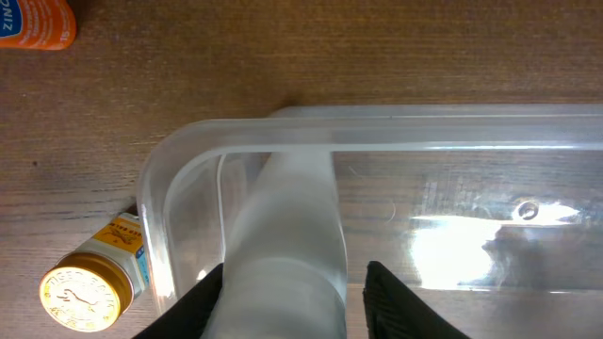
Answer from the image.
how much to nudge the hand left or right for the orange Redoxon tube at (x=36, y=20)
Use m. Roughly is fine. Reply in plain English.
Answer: The horizontal offset in the image from the tool tip to the orange Redoxon tube at (x=36, y=20) is 0.11m to the left.
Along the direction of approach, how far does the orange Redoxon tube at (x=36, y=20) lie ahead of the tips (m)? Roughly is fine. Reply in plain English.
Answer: Along where the gripper points, the separation between its tips and the orange Redoxon tube at (x=36, y=20) is 0.07m.
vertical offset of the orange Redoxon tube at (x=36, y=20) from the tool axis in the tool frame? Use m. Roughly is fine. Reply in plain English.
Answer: The TCP, moving up or down in the gripper's own frame to center on the orange Redoxon tube at (x=36, y=20), needs to go 0.07m up.
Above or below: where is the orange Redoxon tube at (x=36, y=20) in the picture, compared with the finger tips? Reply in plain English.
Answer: In the picture, the orange Redoxon tube at (x=36, y=20) is above the finger tips.
